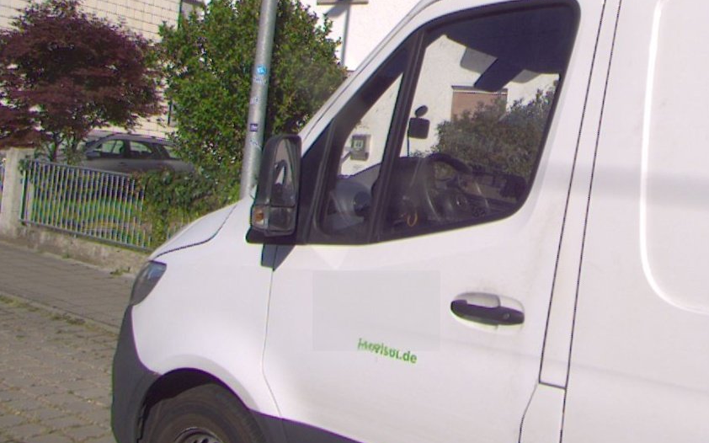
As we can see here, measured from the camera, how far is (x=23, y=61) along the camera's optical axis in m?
14.7

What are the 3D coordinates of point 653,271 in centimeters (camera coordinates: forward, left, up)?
(196, -74, -12)

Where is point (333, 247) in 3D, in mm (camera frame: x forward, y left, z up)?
(2703, 54, -77)

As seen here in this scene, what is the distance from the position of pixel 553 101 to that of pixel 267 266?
114cm

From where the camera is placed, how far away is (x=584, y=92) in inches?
84.7

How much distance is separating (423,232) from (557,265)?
1.73ft

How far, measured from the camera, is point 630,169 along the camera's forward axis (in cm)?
203

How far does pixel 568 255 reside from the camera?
6.97ft

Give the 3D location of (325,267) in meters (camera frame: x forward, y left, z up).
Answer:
(2.69, 0.08, -0.14)

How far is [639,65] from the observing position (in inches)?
81.0

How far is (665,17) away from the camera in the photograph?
6.64 ft

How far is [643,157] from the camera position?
2.02 metres

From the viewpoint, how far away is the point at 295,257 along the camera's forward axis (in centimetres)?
281

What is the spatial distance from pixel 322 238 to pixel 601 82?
1052mm

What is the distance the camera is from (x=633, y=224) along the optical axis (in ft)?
6.55
